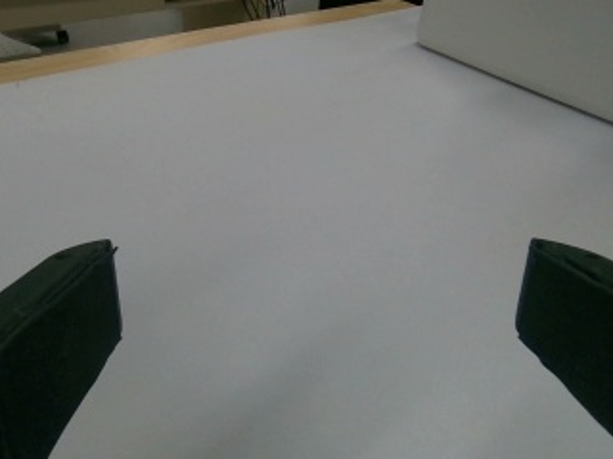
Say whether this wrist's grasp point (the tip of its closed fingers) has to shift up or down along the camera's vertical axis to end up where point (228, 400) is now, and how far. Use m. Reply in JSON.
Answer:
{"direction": "down", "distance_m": 0.058}

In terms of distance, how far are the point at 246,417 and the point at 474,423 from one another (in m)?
0.087

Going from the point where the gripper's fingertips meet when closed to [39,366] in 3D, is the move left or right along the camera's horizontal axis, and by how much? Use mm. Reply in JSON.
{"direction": "left", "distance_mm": 42}

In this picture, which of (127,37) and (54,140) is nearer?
(54,140)

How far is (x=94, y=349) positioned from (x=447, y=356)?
151 mm

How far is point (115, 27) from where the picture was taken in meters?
1.994

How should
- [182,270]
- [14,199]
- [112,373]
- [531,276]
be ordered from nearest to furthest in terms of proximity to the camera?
1. [531,276]
2. [112,373]
3. [182,270]
4. [14,199]

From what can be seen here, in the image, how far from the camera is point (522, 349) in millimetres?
193

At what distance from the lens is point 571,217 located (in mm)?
271

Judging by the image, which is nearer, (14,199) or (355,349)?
(355,349)

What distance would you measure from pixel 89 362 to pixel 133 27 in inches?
93.81

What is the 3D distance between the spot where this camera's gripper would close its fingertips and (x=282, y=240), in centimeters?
11.1

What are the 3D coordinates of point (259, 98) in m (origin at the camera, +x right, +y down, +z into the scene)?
(-0.039, -0.109, 0.342)

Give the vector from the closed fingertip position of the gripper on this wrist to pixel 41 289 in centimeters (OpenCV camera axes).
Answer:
(-4.4, 0.2, -4.9)

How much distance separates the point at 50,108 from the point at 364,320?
10.78 inches

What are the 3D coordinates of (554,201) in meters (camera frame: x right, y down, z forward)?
(0.161, -0.018, 0.282)

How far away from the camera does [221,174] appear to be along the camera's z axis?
0.260 m

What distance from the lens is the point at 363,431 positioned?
0.155 meters

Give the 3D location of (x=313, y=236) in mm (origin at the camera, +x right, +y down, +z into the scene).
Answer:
(3, 4, 229)

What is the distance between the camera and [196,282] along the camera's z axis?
0.196 m

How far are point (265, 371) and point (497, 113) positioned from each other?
1.030ft

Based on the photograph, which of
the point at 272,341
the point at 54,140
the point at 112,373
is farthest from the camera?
the point at 54,140

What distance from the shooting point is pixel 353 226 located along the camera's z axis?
240 millimetres

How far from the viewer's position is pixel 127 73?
0.348 m

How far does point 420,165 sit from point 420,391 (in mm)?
169

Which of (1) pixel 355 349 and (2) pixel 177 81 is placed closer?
(1) pixel 355 349

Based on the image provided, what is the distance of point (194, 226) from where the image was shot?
0.732 ft
